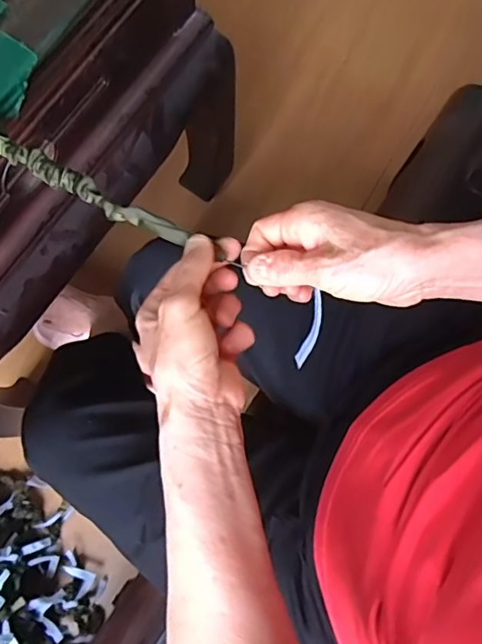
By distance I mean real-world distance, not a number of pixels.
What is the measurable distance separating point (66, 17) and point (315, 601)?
1.638 ft

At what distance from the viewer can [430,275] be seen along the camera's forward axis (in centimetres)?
30.9

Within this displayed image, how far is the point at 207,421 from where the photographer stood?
301 mm

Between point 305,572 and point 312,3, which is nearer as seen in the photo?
point 305,572

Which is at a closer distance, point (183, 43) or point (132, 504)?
point (132, 504)

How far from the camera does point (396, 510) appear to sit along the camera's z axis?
324 mm

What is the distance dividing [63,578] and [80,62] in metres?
0.80

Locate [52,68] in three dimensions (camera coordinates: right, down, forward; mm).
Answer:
(-160, -214, 442)

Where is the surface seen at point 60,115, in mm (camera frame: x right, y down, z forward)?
(-170, -194, 491)

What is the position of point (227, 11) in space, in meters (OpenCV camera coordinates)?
(-0.031, -0.682, 1.160)

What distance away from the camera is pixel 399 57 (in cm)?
125.5

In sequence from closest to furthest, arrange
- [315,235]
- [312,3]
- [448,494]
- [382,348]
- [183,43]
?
[448,494], [315,235], [382,348], [183,43], [312,3]

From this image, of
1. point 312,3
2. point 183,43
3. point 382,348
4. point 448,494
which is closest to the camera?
point 448,494

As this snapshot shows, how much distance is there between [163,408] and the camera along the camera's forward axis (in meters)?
0.30

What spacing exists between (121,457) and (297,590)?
182 mm

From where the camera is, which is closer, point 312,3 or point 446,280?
point 446,280

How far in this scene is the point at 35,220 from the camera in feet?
1.78

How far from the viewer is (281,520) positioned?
430mm

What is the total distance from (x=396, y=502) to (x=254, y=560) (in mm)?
97

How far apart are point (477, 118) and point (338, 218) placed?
57.2cm

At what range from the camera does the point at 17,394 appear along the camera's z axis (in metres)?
0.82

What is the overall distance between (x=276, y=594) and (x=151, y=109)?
52.2 cm

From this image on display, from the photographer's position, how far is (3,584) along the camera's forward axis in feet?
2.60
